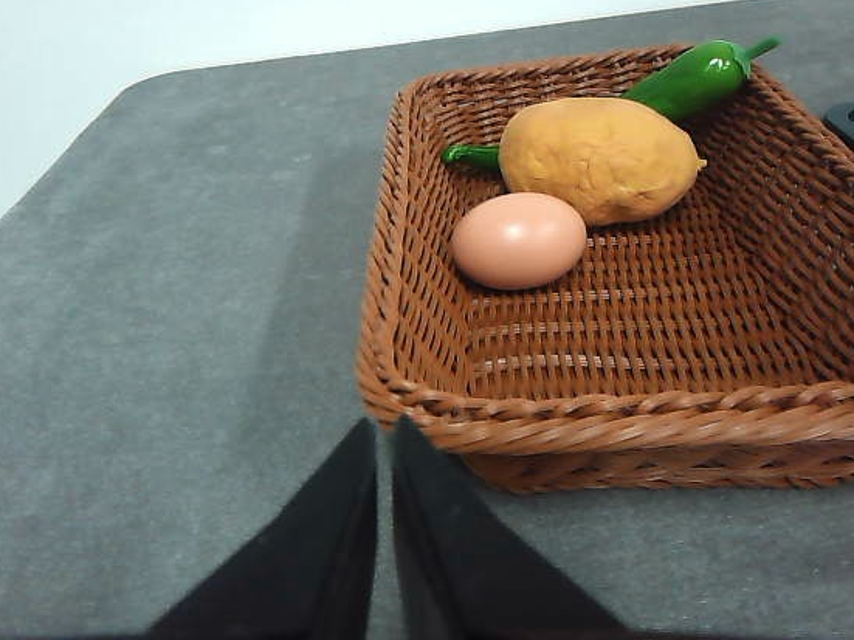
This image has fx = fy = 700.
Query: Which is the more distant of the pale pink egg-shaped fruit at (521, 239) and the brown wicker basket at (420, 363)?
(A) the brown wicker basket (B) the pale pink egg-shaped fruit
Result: B
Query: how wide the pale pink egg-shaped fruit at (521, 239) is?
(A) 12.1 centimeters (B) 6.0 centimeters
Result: B
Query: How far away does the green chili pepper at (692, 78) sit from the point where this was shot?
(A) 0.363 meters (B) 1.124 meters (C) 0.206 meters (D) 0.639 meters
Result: A
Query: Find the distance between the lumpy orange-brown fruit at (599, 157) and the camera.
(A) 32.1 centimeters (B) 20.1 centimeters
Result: A
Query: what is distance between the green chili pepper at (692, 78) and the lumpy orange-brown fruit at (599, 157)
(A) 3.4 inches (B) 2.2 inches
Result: A
